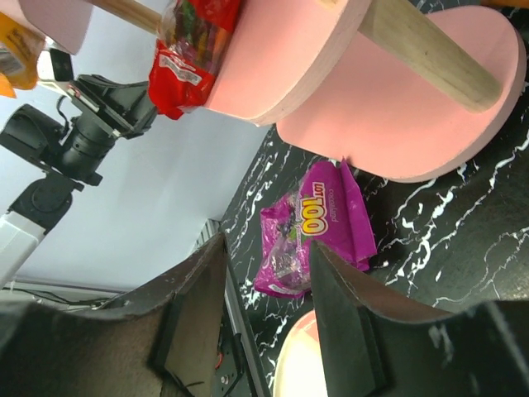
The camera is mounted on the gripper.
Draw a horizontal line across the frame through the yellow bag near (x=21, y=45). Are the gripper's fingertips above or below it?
below
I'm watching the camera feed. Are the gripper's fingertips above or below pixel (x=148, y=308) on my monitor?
above
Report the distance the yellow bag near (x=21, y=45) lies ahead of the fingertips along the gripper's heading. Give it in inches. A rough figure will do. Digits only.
7
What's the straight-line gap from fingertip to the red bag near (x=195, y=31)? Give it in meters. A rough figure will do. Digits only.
0.27
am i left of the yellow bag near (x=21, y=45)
no
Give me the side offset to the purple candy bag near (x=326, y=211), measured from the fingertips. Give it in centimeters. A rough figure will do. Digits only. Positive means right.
7
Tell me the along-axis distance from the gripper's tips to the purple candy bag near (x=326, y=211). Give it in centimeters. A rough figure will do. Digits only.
14
